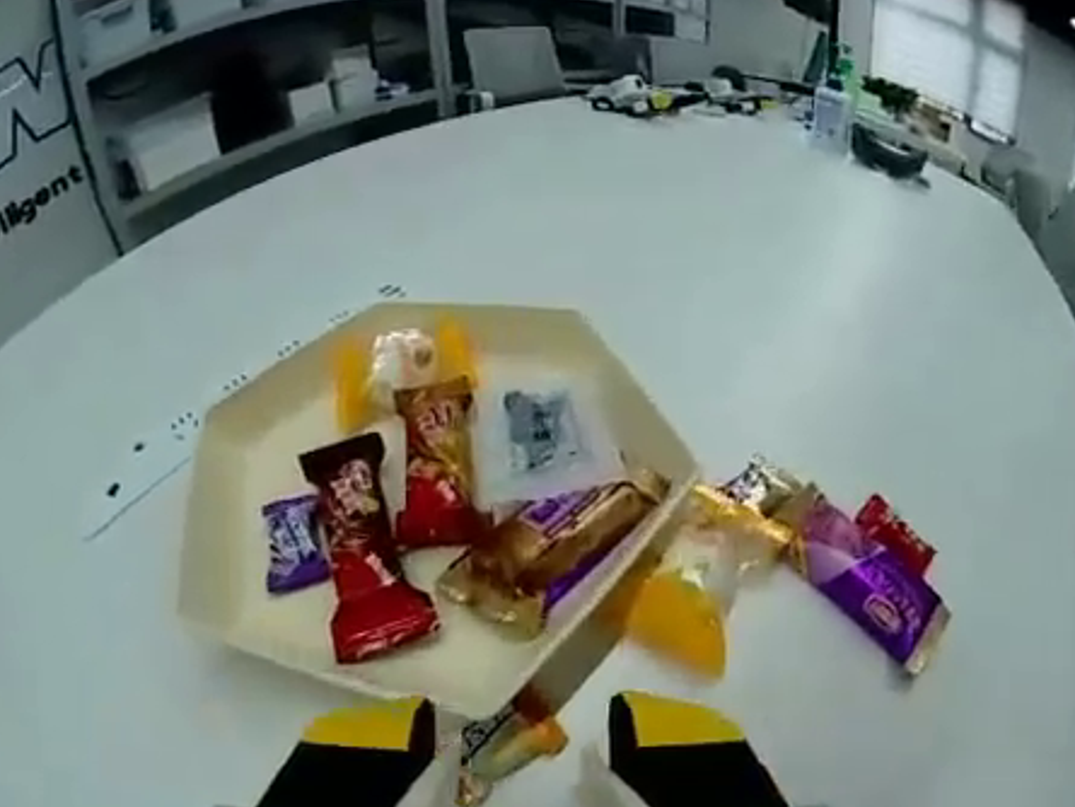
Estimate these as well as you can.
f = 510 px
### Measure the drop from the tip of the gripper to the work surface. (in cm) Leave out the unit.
4.0

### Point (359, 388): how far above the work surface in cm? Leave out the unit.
1.8

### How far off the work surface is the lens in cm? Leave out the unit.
16.7

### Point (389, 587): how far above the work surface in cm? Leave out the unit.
1.7

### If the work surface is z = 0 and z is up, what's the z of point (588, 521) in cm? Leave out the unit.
1.8

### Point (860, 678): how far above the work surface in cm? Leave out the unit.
0.0

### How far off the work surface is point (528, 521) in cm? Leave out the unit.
2.0

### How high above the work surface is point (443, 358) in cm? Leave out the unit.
2.1

